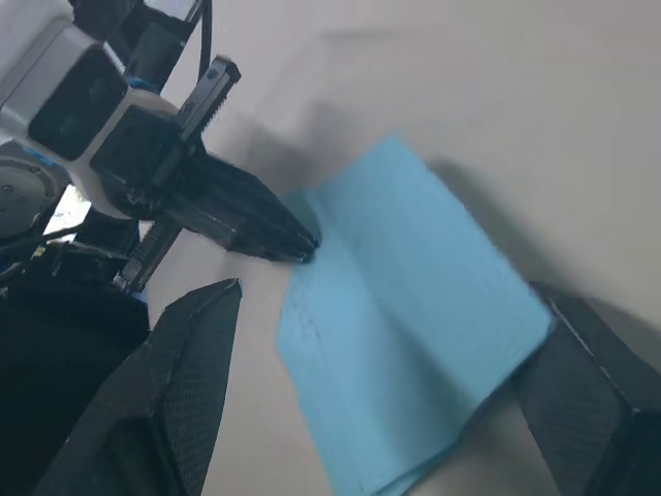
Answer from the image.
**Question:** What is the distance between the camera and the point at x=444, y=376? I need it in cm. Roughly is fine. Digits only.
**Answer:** 10

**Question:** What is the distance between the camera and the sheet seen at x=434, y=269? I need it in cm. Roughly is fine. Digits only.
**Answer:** 11

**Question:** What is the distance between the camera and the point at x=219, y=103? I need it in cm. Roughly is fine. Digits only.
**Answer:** 19

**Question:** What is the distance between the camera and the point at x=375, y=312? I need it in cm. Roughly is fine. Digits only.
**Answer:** 13

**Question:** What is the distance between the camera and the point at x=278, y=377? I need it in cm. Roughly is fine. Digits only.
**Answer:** 16

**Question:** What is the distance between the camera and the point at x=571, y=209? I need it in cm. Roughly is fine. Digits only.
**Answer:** 10

